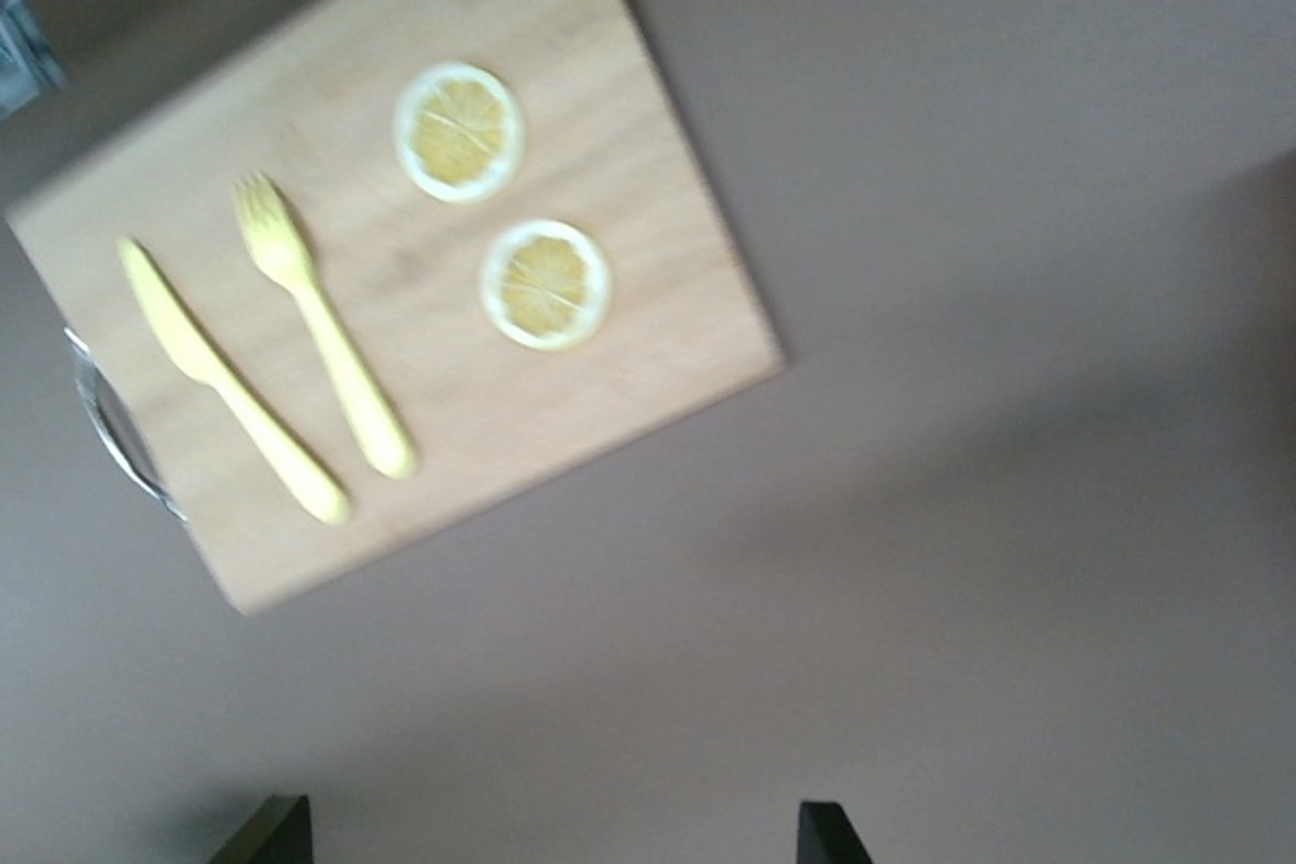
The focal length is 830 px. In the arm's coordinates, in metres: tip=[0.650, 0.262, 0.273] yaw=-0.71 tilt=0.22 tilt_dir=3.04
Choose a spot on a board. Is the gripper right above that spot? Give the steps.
Board: at (409, 298)
Going straight down, the gripper lands at: (687, 506)
Error right in the image ≈ -0.137 m
Error up in the image ≈ 0.105 m
Image right, in the arm's axes = (cos(yaw), sin(yaw)) = (cos(-0.71), sin(-0.71)) = (0.758, -0.652)
Image up, in the arm's axes = (-sin(yaw), cos(yaw)) = (0.652, 0.758)
Move = error right · image right + error up · image up = -0.137 · (0.758, -0.652) + 0.105 · (0.652, 0.758) = (-0.035, 0.169) m
Target = tip + move = (0.650, 0.262) + (-0.035, 0.169) = (0.615, 0.431) m
Distance to move = √((-0.035)² + 0.169²) = 0.173 m
Lined up (within 0.02 m)? 0.173 ≥ 0.02, so no
